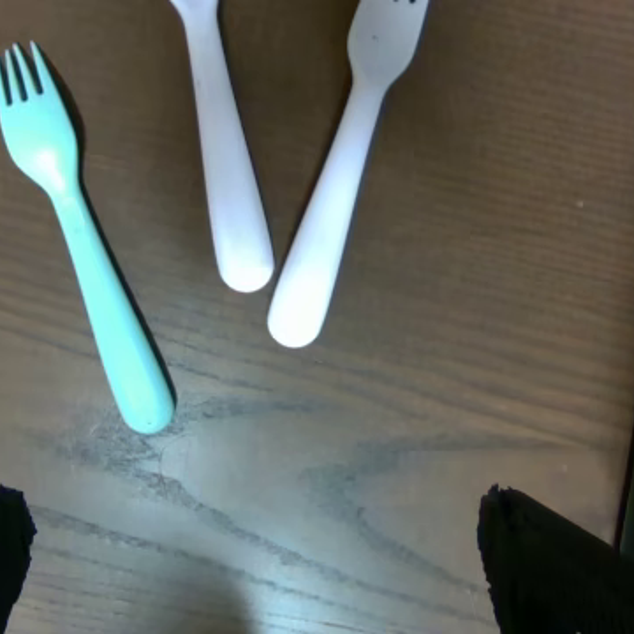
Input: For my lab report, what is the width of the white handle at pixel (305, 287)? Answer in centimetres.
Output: 1.7 centimetres.
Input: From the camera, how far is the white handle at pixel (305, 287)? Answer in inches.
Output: 8.9 inches.
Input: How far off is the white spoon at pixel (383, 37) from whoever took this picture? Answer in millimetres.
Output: 212 millimetres.
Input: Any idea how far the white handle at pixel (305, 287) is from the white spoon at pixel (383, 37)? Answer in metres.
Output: 0.098 metres.
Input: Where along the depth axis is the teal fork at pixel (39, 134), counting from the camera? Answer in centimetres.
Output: 21.2 centimetres.
